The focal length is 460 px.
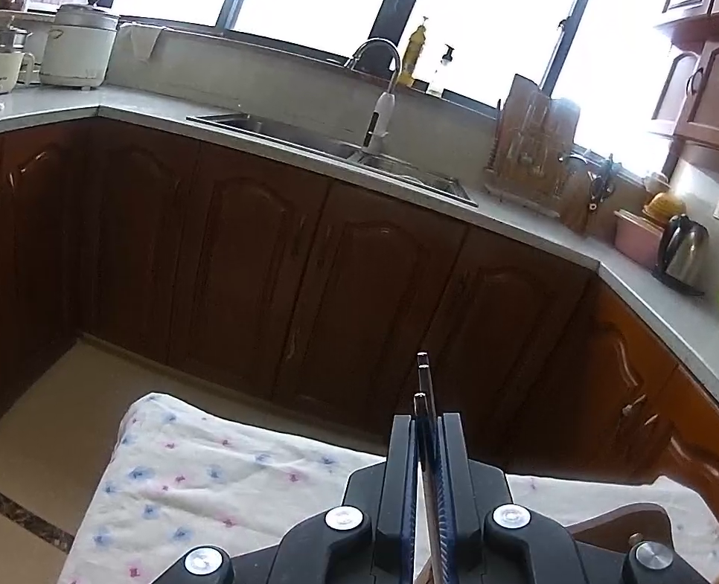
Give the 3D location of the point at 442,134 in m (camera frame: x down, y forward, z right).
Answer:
(-0.526, 1.444, 0.264)

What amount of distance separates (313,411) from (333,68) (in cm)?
109.4

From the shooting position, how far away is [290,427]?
125.0 centimetres

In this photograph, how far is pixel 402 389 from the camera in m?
1.22

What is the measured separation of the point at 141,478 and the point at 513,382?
107.7cm

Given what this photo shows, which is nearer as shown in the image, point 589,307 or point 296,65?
point 589,307

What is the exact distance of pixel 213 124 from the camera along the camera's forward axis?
1.08 meters

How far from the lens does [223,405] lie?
1.25 metres

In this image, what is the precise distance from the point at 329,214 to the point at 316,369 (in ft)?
1.39

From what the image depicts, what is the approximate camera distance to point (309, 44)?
1548mm

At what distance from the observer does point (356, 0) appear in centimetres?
146.7

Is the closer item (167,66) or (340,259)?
(340,259)

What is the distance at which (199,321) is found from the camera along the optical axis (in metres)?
1.20

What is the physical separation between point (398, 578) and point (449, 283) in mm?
1046

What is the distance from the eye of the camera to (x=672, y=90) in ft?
4.01

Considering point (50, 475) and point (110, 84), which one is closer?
point (50, 475)

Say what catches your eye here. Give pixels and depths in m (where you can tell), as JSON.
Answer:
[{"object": "grey counter", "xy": [45, 108]}, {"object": "floral cloth", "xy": [194, 472], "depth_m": 0.293}, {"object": "sink", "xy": [343, 146]}, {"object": "kettle", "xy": [682, 248], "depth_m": 1.081}]

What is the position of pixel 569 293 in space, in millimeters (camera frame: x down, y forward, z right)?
(1, 1057, 520)
